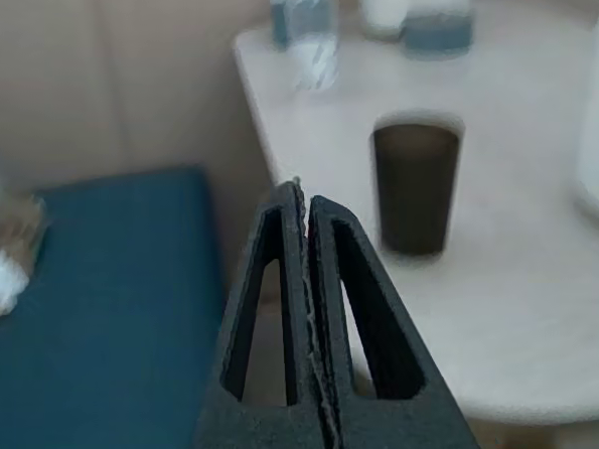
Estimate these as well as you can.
* **the cup at (x=415, y=185) or the point at (x=131, y=320) nearer camera:** The cup at (x=415, y=185).
* **range delta the point at (x=162, y=210) minus the point at (x=461, y=58):** 28 cm.
* **camera depth of the point at (x=375, y=21):** 127 cm.
* **extra depth of the point at (x=21, y=119) over the point at (x=397, y=164):** 93 cm.
* **the point at (x=223, y=122) camera depth:** 159 cm.
* **range the point at (x=131, y=320) to the cup at (x=415, y=185):** 64 cm.
